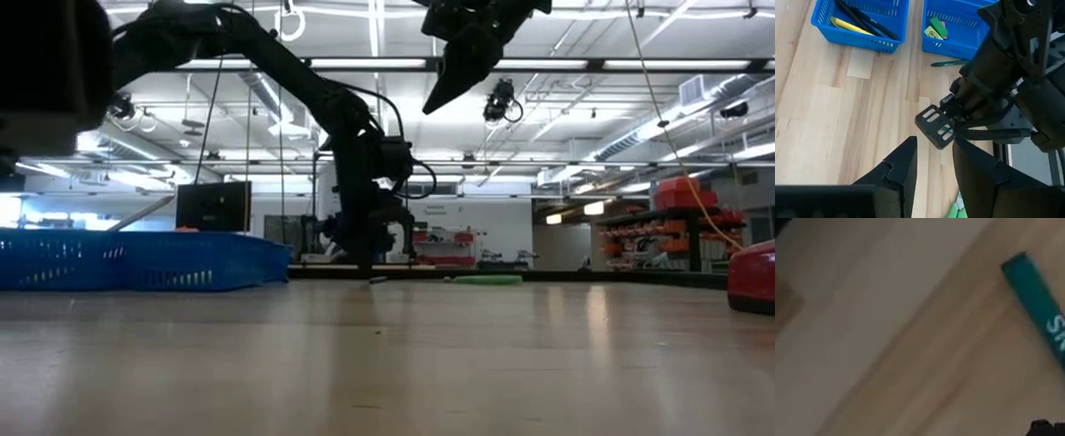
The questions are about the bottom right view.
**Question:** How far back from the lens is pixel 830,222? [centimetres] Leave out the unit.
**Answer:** 12.1

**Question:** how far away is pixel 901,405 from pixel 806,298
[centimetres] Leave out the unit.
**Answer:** 3.8

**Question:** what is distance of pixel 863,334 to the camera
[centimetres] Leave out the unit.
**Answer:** 12.1

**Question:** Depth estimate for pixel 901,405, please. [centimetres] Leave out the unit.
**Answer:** 12.1

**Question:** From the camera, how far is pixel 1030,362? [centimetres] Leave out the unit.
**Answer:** 11.3

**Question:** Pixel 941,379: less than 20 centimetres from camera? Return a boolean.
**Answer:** True

